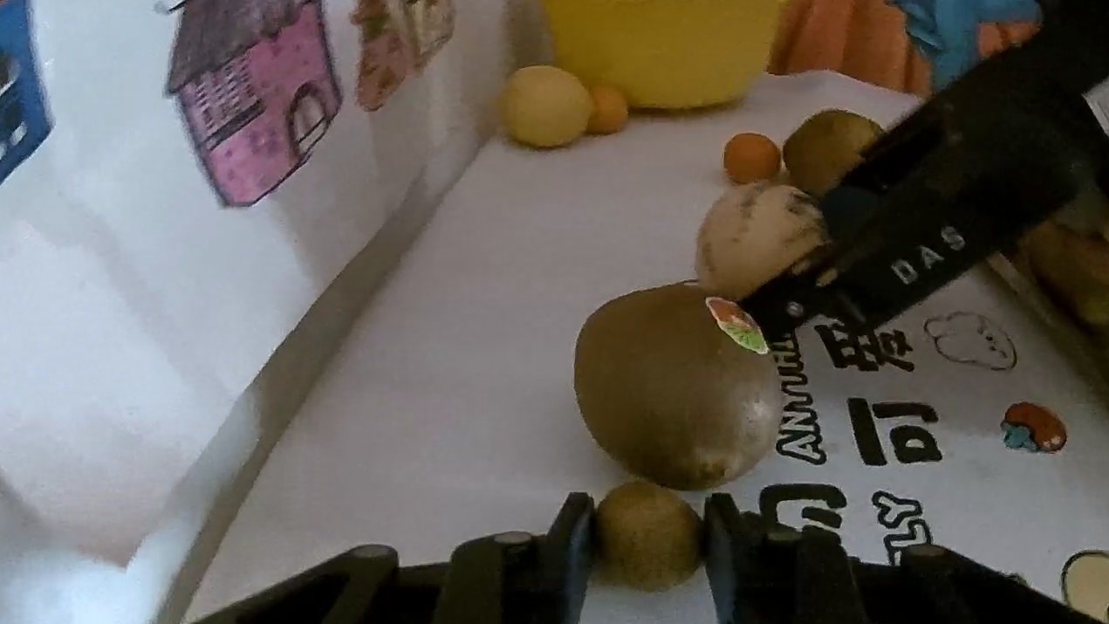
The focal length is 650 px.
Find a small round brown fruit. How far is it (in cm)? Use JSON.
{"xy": [647, 535], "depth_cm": 13.6}
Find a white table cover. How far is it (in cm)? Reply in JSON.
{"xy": [896, 439], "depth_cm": 20.2}
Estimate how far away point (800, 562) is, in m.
0.10
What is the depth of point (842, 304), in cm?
16.5
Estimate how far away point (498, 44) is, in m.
0.41
